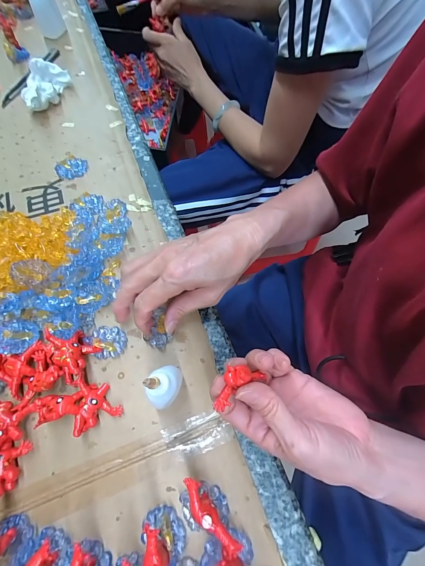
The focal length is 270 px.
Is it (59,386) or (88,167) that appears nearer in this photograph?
(59,386)

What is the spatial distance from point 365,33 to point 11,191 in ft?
1.582

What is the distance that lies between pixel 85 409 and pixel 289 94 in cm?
47.4

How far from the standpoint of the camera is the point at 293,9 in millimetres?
314

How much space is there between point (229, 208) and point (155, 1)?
0.433m

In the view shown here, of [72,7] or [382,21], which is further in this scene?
[72,7]

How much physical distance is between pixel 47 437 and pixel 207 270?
19.9cm

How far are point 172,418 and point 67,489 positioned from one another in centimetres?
9.6

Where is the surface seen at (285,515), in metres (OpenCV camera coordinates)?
(0.060, 0.190, 0.217)

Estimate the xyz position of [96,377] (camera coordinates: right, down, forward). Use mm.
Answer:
(-108, 89, 248)

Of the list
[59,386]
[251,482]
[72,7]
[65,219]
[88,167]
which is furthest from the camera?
[72,7]

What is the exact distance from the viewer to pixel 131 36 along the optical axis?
29.65 inches

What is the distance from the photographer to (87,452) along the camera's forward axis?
22.5 cm

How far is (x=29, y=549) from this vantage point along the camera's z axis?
0.192m

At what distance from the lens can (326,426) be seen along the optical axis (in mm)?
189

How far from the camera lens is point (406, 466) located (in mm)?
195

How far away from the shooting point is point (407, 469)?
0.638 ft

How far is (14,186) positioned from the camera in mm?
332

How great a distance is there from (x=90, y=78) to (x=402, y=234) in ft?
1.621

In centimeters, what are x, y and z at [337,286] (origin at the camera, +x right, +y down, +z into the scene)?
(17.1, 0.5, 36.4)

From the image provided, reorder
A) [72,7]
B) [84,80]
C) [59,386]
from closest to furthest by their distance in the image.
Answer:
[59,386], [84,80], [72,7]

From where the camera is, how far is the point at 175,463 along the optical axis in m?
0.223

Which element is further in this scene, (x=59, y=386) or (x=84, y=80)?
(x=84, y=80)
